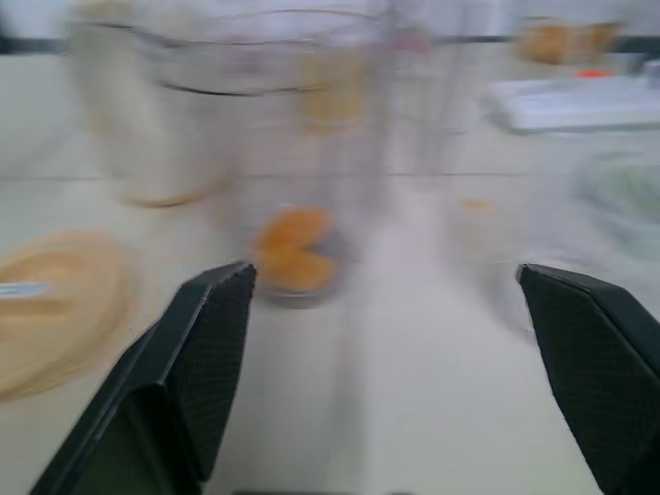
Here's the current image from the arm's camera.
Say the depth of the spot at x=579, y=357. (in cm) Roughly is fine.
7 cm.

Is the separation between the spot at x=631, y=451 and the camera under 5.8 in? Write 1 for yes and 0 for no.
1

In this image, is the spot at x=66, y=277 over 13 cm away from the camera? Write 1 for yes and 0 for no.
1

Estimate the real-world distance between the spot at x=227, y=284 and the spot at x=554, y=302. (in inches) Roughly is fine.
3 in.

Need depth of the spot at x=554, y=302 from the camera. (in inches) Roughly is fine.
3 in.

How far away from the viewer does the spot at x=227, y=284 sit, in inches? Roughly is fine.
3 in.

